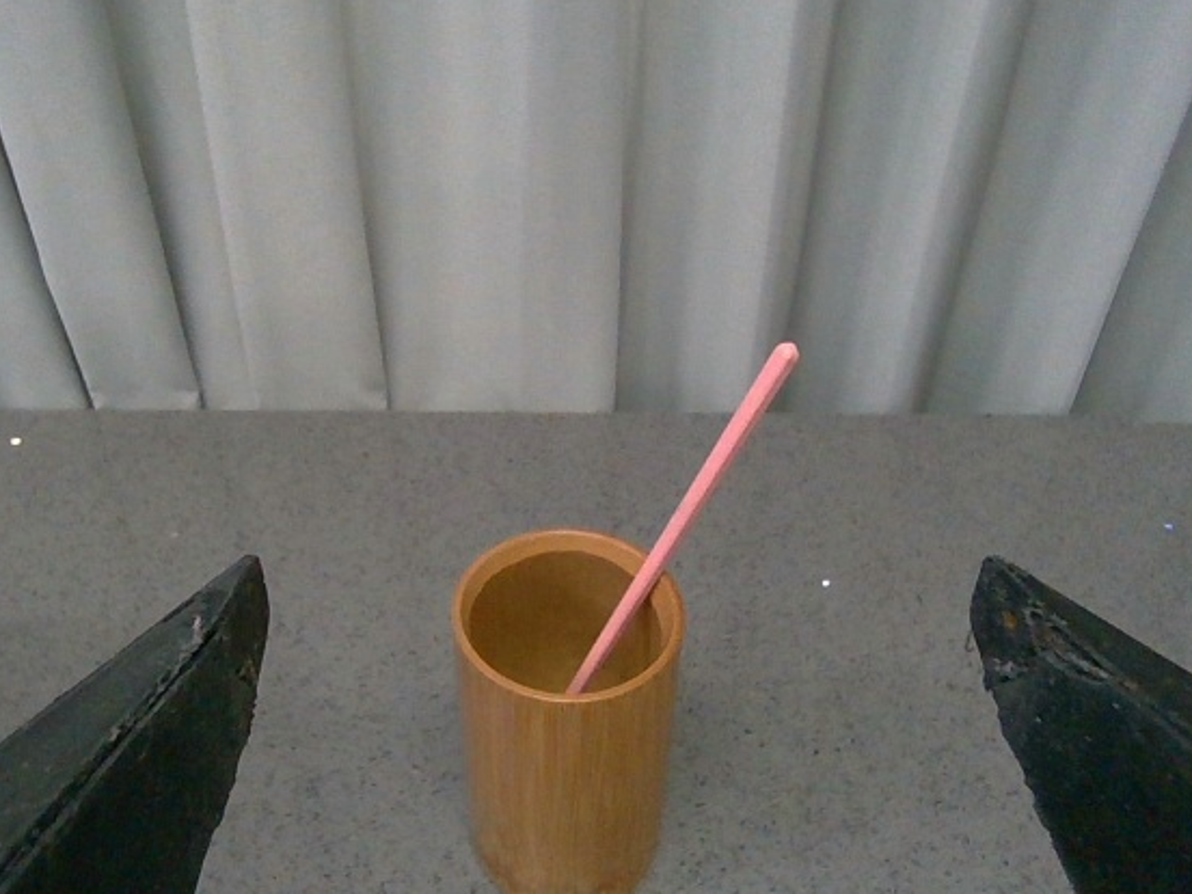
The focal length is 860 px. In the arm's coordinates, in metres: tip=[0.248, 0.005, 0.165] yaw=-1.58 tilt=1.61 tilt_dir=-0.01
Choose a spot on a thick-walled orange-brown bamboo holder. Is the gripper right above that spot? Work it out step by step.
Thick-walled orange-brown bamboo holder: at (566, 769)
Spot straight below the gripper: below the picture
Error right in the picture ≈ -0.003 m
Error up in the picture ≈ 0.113 m
Picture right, in the arm's axes = (cos(yaw), sin(yaw)) = (cos(-1.58), sin(-1.58)) = (-0.009, -1.000)
Picture up, in the arm's axes = (-sin(yaw), cos(yaw)) = (1.000, -0.009)
Move = error right × picture right + error up × picture up = -0.003 × (-0.009, -1.000) + 0.113 × (1.000, -0.009) = (0.113, 0.002) m
Target = tip + move = (0.248, 0.005) + (0.113, 0.002) = (0.361, 0.007) m
Length of the move = √(0.113² + 0.002²) = 0.113 m
Lined up (within 0.02 m)? 0.113 ≥ 0.02, so no
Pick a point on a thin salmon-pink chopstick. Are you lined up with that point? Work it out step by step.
Thin salmon-pink chopstick: at (782, 359)
Spot straight below the gripper: below the picture
Error right in the picture ≈ 0.071 m
Error up in the picture ≈ 0.179 m
Picture right, in the arm's axes = (cos(yaw), sin(yaw)) = (cos(-1.58), sin(-1.58)) = (-0.009, -1.000)
Picture up, in the arm's axes = (-sin(yaw), cos(yaw)) = (1.000, -0.009)
Move = error right × picture right + error up × picture up = 0.071 × (-0.009, -1.000) + 0.179 × (1.000, -0.009) = (0.178, -0.073) m
Target = tip + move = (0.248, 0.005) + (0.178, -0.073) = (0.426, -0.068) m
Length of the move = √(0.178² + (-0.073)²) = 0.192 m
Lined up (within 0.02 m)? 0.192 ≥ 0.02, so no
